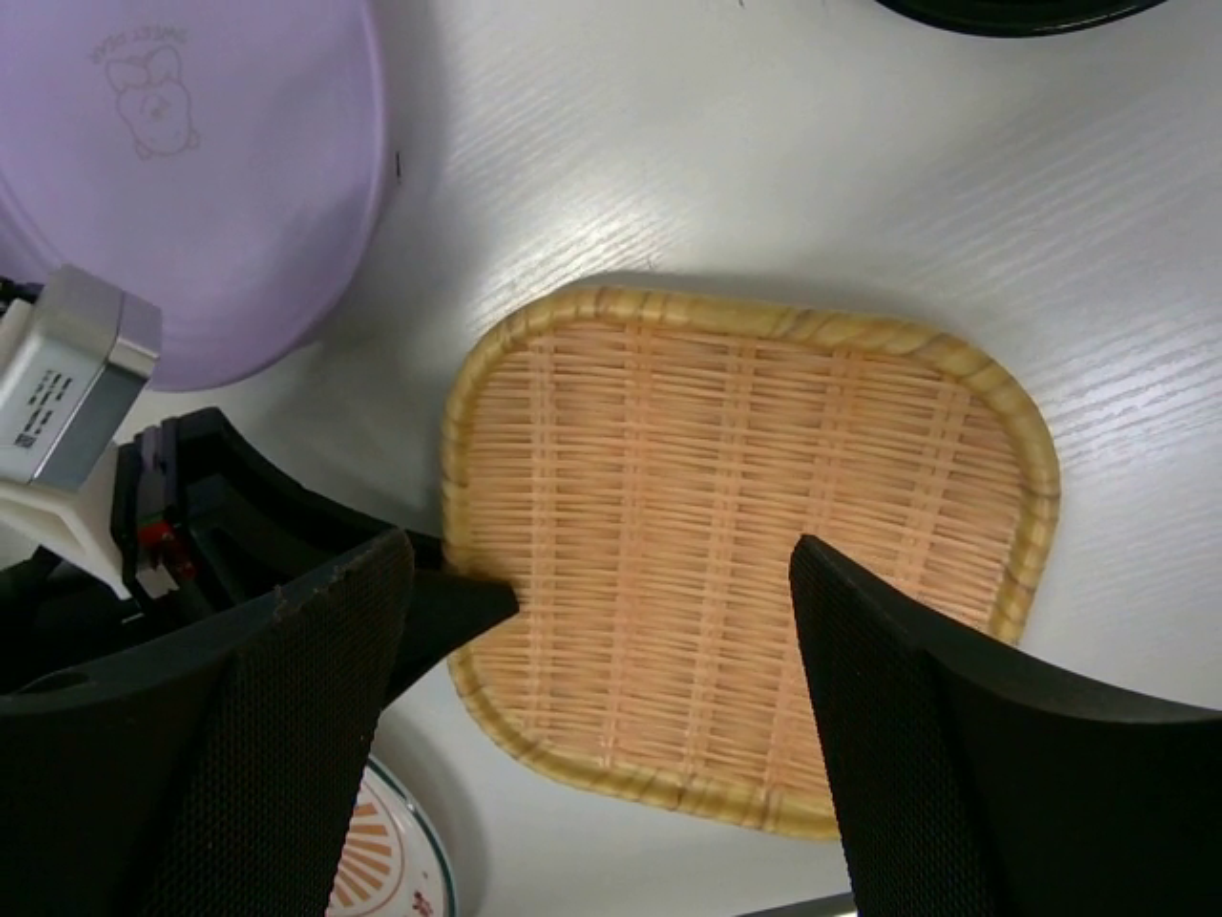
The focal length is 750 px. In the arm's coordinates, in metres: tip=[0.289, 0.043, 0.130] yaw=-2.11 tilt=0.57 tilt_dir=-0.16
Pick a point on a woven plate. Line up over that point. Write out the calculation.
Woven plate: pixel (646, 444)
Going straight down, the gripper lands at: (687, 406)
Error right in the picture ≈ -0.014 m
Error up in the picture ≈ -0.015 m
Picture right, in the arm's axes = (cos(yaw), sin(yaw)) = (cos(-2.11), sin(-2.11)) = (-0.513, -0.858)
Picture up, in the arm's axes = (-sin(yaw), cos(yaw)) = (0.858, -0.513)
Move = error right × picture right + error up × picture up = -0.014 × (-0.513, -0.858) + (-0.015) × (0.858, -0.513) = (-0.006, 0.020) m
Target = tip + move = (0.289, 0.043) + (-0.006, 0.020) = (0.283, 0.063) m
Length of the move = √((-0.006)² + 0.020²) = 0.021 m
Lined up before moving (within 0.02 m)? 0.021 ≥ 0.02, so no
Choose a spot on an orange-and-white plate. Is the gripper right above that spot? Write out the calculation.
Orange-and-white plate: pixel (392, 874)
Going straight down, the gripper lands at: (687, 406)
Error right in the picture ≈ -0.142 m
Error up in the picture ≈ -0.250 m
Picture right, in the arm's axes = (cos(yaw), sin(yaw)) = (cos(-2.11), sin(-2.11)) = (-0.513, -0.858)
Picture up, in the arm's axes = (-sin(yaw), cos(yaw)) = (0.858, -0.513)
Move = error right × picture right + error up × picture up = -0.142 × (-0.513, -0.858) + (-0.250) × (0.858, -0.513) = (-0.142, 0.250) m
Target = tip + move = (0.289, 0.043) + (-0.142, 0.250) = (0.147, 0.293) m
Length of the move = √((-0.142)² + 0.250²) = 0.288 m
Lined up (within 0.02 m)? 0.288 ≥ 0.02, so no
